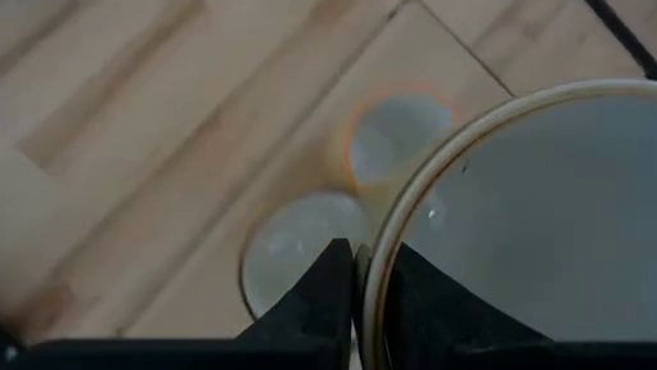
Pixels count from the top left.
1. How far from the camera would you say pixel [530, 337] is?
about 59 millimeters
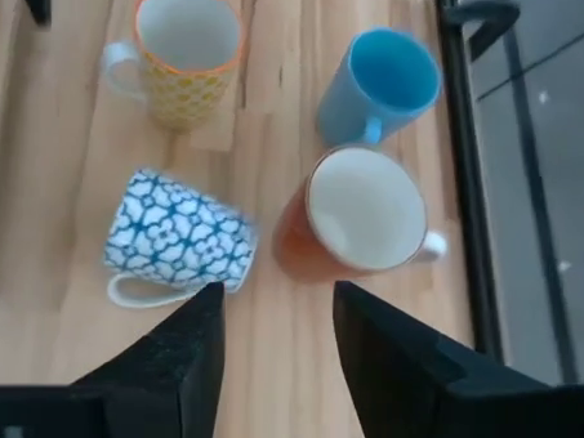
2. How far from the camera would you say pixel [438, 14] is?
about 558 millimeters
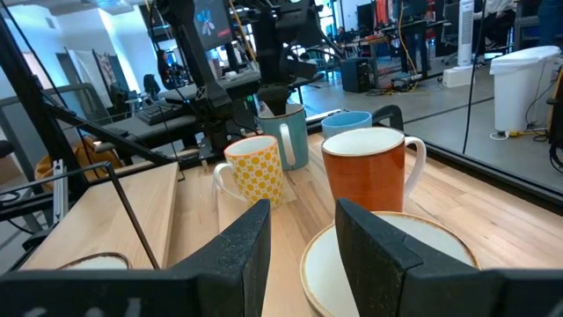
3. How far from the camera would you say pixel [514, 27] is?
about 3520 millimeters
